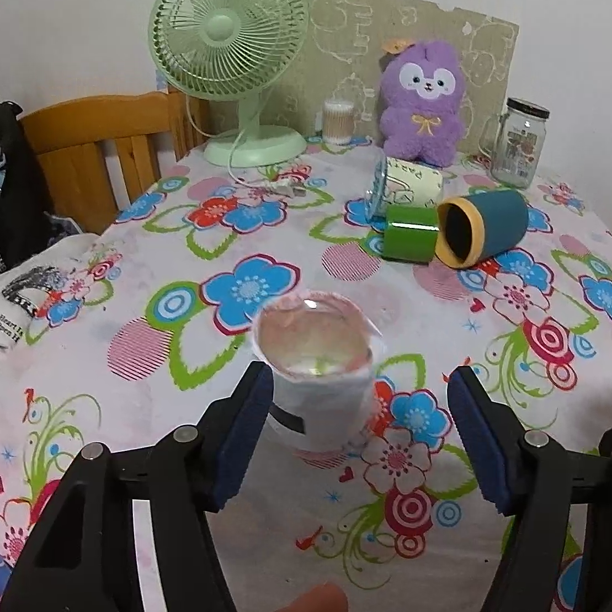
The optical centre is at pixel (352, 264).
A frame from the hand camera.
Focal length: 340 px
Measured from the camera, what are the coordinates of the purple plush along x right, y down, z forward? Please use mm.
104, -305, 462
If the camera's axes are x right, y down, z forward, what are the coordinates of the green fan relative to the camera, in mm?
-150, -305, 296
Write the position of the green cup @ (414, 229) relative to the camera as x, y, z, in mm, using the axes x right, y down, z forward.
50, -44, 292
